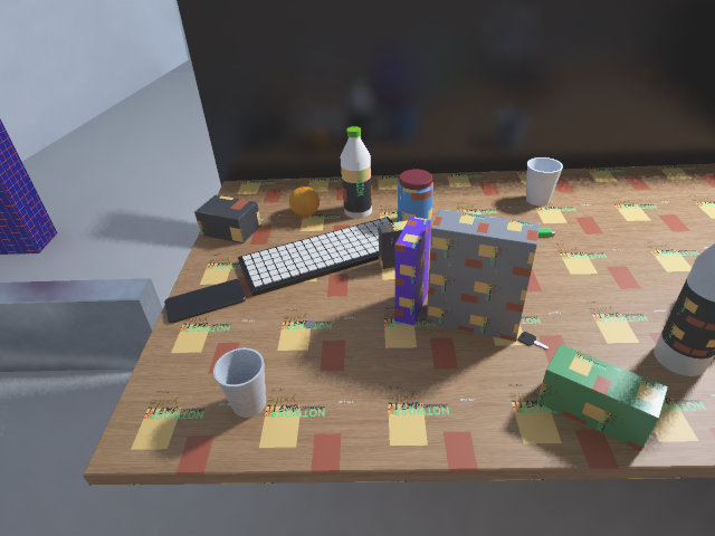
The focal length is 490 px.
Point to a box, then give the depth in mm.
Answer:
(228, 218), 1087 mm

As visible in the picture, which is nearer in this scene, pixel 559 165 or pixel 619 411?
pixel 619 411

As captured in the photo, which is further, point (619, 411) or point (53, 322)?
point (53, 322)

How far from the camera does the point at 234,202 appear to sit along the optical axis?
1.140 m

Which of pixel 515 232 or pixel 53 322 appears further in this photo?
pixel 53 322

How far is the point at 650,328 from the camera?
0.854 meters

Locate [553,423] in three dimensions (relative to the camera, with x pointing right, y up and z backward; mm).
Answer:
(284, -226, -714)

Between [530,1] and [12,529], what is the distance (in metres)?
1.938

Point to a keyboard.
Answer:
(312, 257)

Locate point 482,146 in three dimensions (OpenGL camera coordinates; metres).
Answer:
(0.328, 0.319, -1.297)

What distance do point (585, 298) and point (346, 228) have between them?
0.516m

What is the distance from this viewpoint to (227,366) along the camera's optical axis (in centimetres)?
74.1

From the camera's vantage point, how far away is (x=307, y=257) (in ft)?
3.402

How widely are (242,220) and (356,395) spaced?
1.691ft

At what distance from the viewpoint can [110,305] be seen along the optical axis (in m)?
1.669

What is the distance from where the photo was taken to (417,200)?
1073 mm

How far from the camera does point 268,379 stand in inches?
31.65

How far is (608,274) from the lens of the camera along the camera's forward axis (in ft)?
3.200

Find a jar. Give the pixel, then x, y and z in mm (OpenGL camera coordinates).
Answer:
(415, 194), at (124, 158, -1064)

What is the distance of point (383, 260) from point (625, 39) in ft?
2.523
